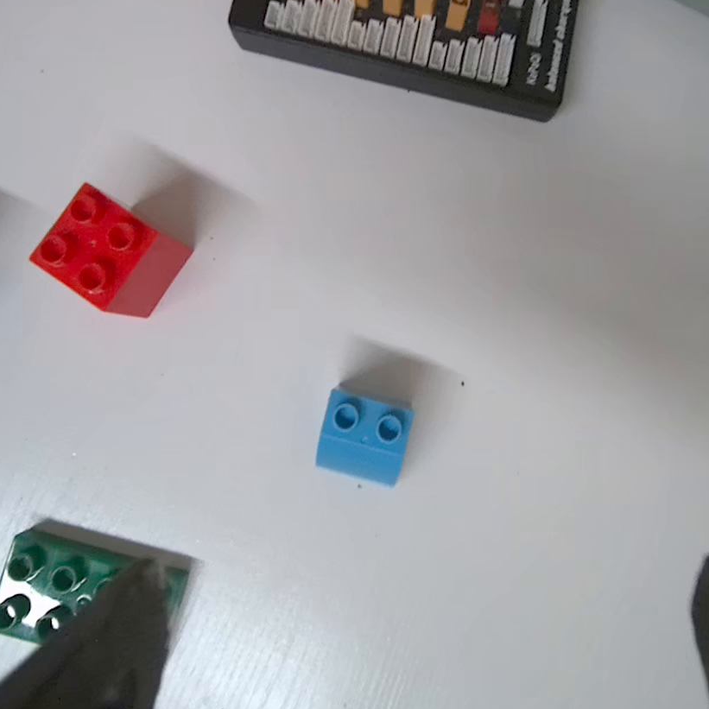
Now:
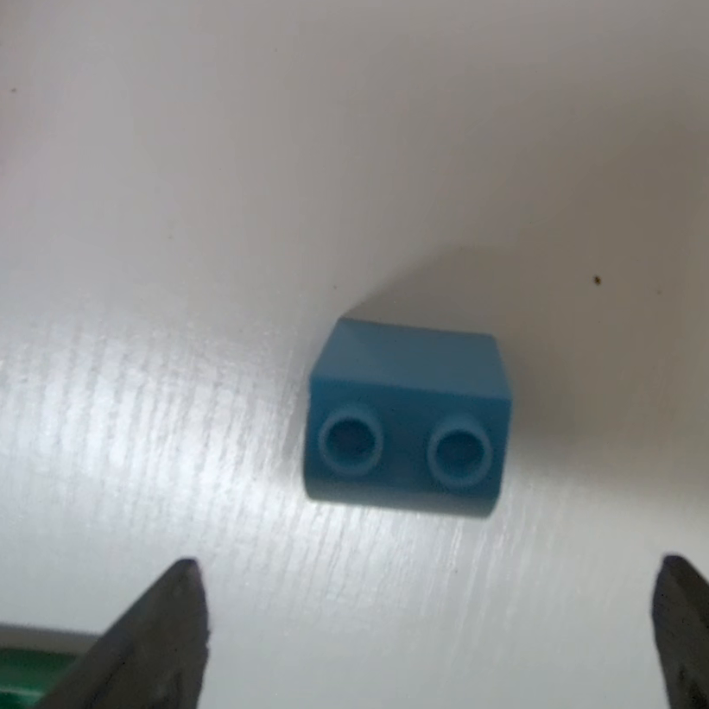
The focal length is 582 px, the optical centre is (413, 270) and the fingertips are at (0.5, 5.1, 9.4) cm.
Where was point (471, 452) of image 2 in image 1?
[393, 430]
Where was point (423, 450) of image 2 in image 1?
[374, 425]
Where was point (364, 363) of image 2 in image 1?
[352, 394]
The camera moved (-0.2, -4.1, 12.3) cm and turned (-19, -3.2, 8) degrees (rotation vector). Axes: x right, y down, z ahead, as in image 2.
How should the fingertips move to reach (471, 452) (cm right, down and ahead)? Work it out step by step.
Same point in image 1: (393, 430)
Lens distortion: small
Corrected for the turn = (393, 430) rotated by (19, 3.2, -8) degrees = (434, 233)
Shift in y = 233 − 452 = -219 px
Pixels from centre = 233 − 270 = -37 px
Depth = (focal length × move down − pixels from centre × move ahead) / shift = (582 × (-4.1) − (-37) × 12.3) / (-219) = (-2386.2 − (-455.1)) / (-219) = -1931.1 / (-219) = 8.8 cm
Right of the camera ≈ 0.9 cm
Down from the camera ≈ 2.6 cm
Offset = (right, down, depth) − fingertips = (0.9, 2.6, 8.8) − (0.5, 5.1, 9.4) = (0.4, -2.5, -0.6) cm
Is that point where the fingertips would close? no
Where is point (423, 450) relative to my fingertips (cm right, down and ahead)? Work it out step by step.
Same point in image 1: (374, 425)
Lens distortion: small
Corrected for the turn = (374, 425) rotated by (19, 3.2, -8) degrees = (415, 230)
Shift in y = 230 − 450 = -220 px
Pixels from centre = 230 − 270 = -40 px
Depth = (focal length × move down − pixels from centre × move ahead) / shift = (582 × (-4.1) − (-40) × 12.3) / (-220) = (-2386.2 − (-492)) / (-220) = -1894.2 / (-220) = 8.6 cm
Right of the camera ≈ 0.2 cm
Down from the camera ≈ 2.5 cm
Offset = (right, down, depth) − fingertips = (0.2, 2.5, 8.6) − (0.5, 5.1, 9.4) = (-0.3, -2.6, -0.8) cm
Is that point where the fingertips would close? no
